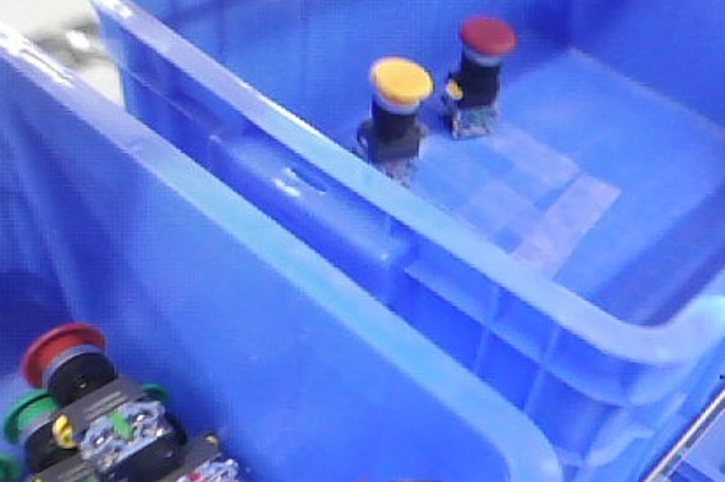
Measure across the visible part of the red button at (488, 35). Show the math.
True size: about 3.6 cm
Edges: (462, 31), (516, 41)
Size in pixels = sqrt((516 - 462)^2 + (41 - 31)^2) = 55 px
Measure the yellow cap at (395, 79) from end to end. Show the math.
True size: about 3.7 cm
Edges: (372, 70), (429, 92)
Size in pixels = sqrt((429 - 372)^2 + (92 - 70)^2) = 61 px
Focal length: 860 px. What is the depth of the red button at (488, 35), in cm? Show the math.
Distance from the camera = focal length * true size / size in pixels = 860 * 3.6 / 55 = 56.3 cm
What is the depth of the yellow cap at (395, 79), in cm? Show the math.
Distance from the camera = focal length * true size / size in pixels = 860 * 3.7 / 61 = 52.2 cm
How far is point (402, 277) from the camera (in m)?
0.34
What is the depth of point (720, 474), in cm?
94.7
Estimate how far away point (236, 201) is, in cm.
31.5
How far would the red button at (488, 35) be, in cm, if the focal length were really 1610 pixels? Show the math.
Distance from the camera = focal length * true size / size in pixels = 1610 * 3.6 / 55 = 105.4 cm
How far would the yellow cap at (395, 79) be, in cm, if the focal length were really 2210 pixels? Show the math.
Distance from the camera = focal length * true size / size in pixels = 2210 * 3.7 / 61 = 134.0 cm
